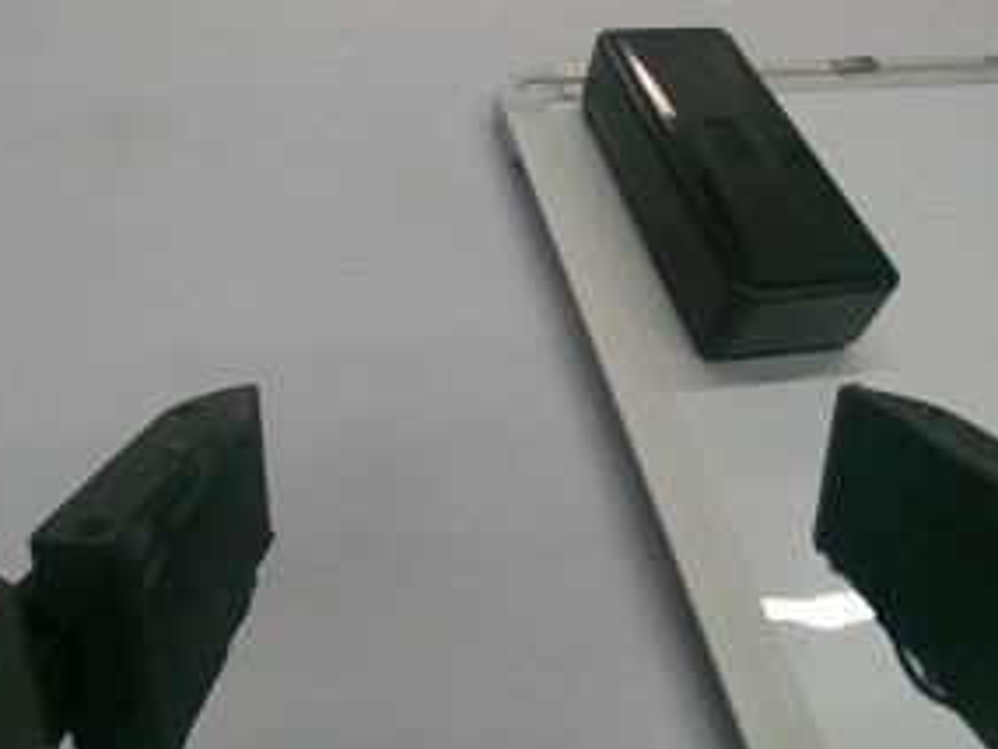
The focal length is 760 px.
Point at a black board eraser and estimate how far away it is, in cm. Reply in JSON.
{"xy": [779, 271], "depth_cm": 20.1}
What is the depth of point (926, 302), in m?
0.243
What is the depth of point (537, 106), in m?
0.272
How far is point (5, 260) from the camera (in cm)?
22.3
